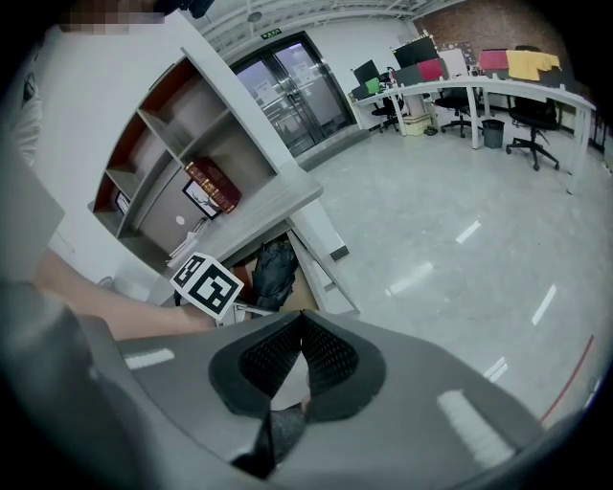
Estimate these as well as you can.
Prompt: What's farther from the viewpoint: pixel (x=290, y=158) or pixel (x=387, y=278)?
Response: I'd go with pixel (x=387, y=278).

Prompt: At what distance from the camera does pixel (x=395, y=285) appear? Give it in inches.
Response: Estimated at 28.0 in.

Prompt: Can you tell how far pixel (x=409, y=175) is from the camera? Give it in inches.
Response: 47.5 in.

Prompt: From pixel (x=347, y=162), how far is pixel (x=306, y=134)? Give it in inches.
Response: That's roughly 54.7 in.

Prompt: Work out whether pixel (x=419, y=284) or pixel (x=347, y=162) is the more distant one.
Response: Pixel (x=347, y=162) is further away.

Prompt: I'd like the distance from the camera to pixel (x=306, y=134). Give it in inches.
Response: Roughly 110.7 in.

Prompt: Length of the straight line joining pixel (x=409, y=175) and pixel (x=419, y=284)? Give it in inches.
Response: I'd say 46.2 in.

